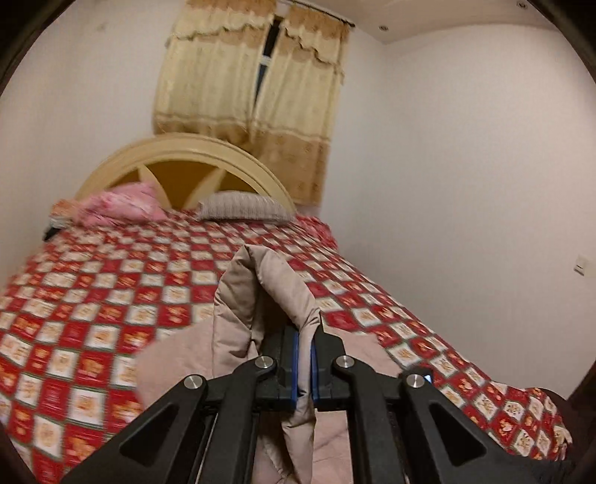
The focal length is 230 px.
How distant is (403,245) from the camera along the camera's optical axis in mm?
1600

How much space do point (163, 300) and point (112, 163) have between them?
1301 mm

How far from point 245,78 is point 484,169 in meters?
1.66

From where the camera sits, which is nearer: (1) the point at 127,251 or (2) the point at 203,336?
(2) the point at 203,336

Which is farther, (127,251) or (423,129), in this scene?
(423,129)

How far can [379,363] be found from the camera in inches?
17.13

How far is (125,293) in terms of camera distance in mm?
509

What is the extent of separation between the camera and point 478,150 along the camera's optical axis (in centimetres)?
93.2

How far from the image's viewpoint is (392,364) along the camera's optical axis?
436mm

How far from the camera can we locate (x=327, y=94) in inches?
58.17

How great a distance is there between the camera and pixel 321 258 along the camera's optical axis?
106.1 centimetres

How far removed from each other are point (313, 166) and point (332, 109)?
0.51 metres

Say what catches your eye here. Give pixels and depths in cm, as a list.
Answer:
- grey striped pillow (242, 206): 129.7 cm
- arched headboard (178, 156): 128.4 cm
- pink pillow (123, 204): 91.5 cm

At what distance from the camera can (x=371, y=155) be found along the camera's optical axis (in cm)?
178.0

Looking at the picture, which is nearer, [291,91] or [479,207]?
[479,207]

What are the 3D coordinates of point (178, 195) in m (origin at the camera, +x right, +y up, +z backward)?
(-0.842, 0.428, -1.396)

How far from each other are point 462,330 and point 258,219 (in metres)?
1.49

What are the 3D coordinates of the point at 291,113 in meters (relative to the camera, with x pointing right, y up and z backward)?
(-0.064, 1.078, -1.480)
